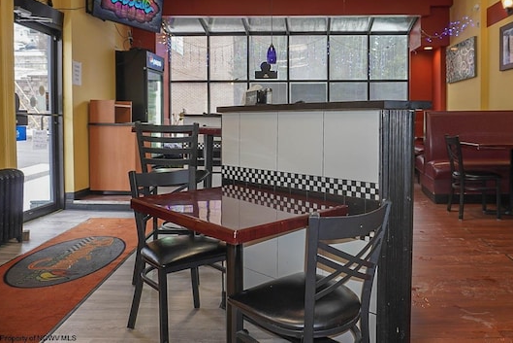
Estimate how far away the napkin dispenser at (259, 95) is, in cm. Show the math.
Opposite edges: (244, 95), (272, 95)
True span ≈ 25.9 cm
Span in the image = 272 - 244 = 28 px
Focal length ≈ 420 px
Depth = focal length × true span / span in the image = 420 × 25.9 / 28 = 388.5 cm
